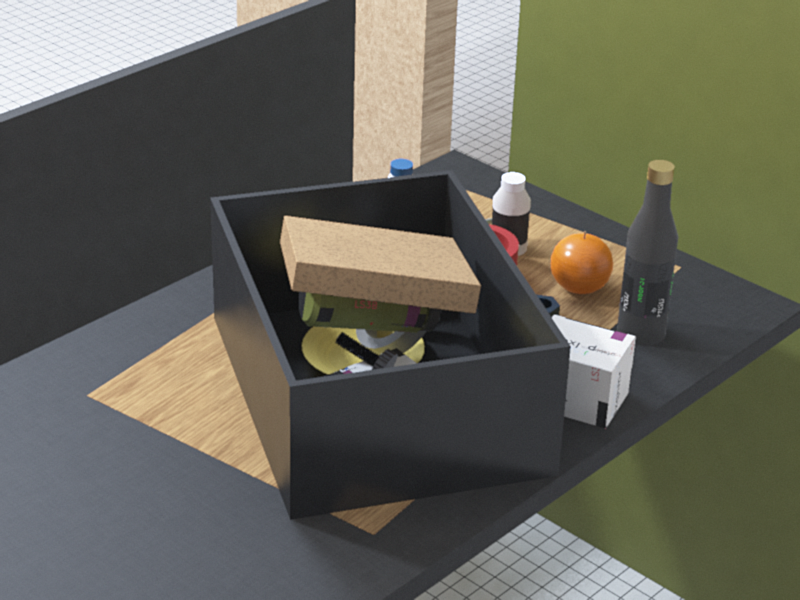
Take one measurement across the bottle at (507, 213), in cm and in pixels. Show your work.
Actual size ≈ 4.8 cm
Edge pixels: (492, 212), (529, 215)
Size in the image = sqrt((529 - 492)^2 + (215 - 212)^2) = 37 px
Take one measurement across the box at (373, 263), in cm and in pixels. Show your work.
Actual size ≈ 21.5 cm
Edge pixels: (283, 252), (475, 277)
Size in the image = sqrt((475 - 283)^2 + (277 - 252)^2) = 194 px
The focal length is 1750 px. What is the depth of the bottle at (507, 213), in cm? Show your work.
Depth = focal length * actual size / size in the image = 1750 * 4.8 / 37 = 227.0 cm
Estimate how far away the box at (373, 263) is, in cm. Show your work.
Depth = focal length * actual size / size in the image = 1750 * 21.5 / 194 = 193.9 cm
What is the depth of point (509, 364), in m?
1.81
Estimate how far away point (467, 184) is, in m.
2.48
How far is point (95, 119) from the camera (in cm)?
231.6
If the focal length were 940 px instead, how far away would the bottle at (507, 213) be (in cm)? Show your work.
Depth = focal length * actual size / size in the image = 940 * 4.8 / 37 = 121.9 cm
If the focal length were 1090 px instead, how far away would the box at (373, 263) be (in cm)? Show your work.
Depth = focal length * actual size / size in the image = 1090 * 21.5 / 194 = 120.8 cm
